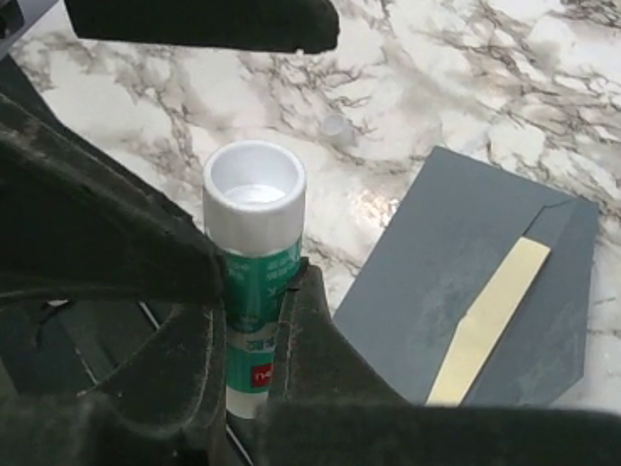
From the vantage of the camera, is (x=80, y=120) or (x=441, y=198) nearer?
(x=441, y=198)

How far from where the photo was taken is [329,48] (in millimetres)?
166

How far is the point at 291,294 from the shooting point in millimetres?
123

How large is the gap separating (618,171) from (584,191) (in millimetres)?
26

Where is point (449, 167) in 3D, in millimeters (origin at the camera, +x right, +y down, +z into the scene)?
(102, -48, 489)

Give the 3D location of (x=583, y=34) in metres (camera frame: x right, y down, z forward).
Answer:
(0.204, -0.149, 0.491)

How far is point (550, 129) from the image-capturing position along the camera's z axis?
1.550ft

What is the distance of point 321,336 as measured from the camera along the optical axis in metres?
0.10

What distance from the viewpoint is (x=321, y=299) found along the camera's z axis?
122 mm

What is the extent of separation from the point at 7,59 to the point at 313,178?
443mm

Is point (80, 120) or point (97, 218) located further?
point (80, 120)

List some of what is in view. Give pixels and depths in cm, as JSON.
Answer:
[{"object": "upright green-and-white glue stick", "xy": [255, 247], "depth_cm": 12.1}, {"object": "letter", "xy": [491, 323], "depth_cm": 43.3}]

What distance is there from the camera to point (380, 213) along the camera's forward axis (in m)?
0.50

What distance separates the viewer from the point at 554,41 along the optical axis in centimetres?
49.8

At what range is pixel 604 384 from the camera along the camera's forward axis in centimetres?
40.1

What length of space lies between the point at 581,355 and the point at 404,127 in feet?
0.71

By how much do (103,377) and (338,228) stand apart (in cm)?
22.1

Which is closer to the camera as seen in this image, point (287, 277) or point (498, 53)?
point (287, 277)
